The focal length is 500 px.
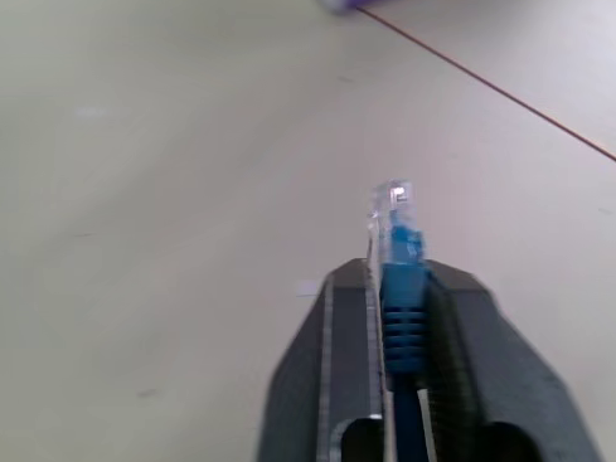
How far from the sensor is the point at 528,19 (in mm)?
217

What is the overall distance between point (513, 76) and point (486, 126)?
0.100 feet

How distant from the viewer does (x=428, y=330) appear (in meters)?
0.080

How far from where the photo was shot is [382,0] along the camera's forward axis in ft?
0.723

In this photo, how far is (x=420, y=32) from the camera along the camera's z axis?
0.689 feet

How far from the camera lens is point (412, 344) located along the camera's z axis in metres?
0.081

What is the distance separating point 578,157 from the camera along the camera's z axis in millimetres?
180

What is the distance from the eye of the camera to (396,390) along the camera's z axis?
0.078 meters

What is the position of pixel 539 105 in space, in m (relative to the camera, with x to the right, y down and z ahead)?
(0.089, -0.048, 0.191)

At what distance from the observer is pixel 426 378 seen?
0.079 meters

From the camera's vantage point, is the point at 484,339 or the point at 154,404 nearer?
the point at 484,339

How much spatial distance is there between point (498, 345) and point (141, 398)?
3.62 inches

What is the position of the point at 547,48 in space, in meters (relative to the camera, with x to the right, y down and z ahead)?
(0.100, -0.076, 0.208)

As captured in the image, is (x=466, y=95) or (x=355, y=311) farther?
(x=466, y=95)

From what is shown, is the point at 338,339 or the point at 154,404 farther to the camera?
the point at 154,404

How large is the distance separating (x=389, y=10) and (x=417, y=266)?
16.6 centimetres

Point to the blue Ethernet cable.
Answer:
(398, 322)
